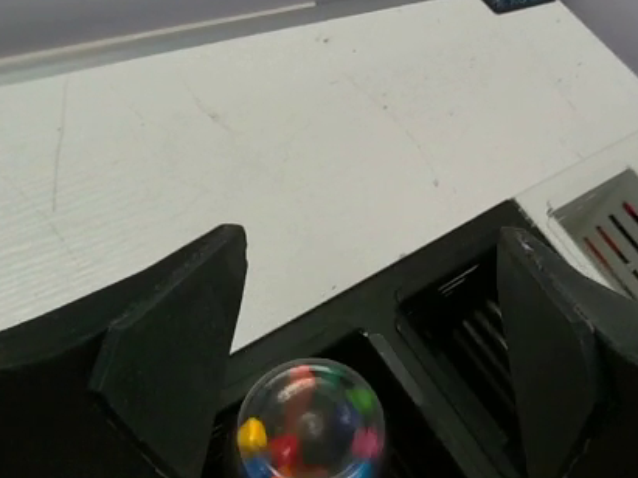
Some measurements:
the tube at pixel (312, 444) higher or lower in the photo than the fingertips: Lower.
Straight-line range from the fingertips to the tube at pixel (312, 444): 6.2cm.
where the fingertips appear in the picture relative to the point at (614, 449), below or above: Above.
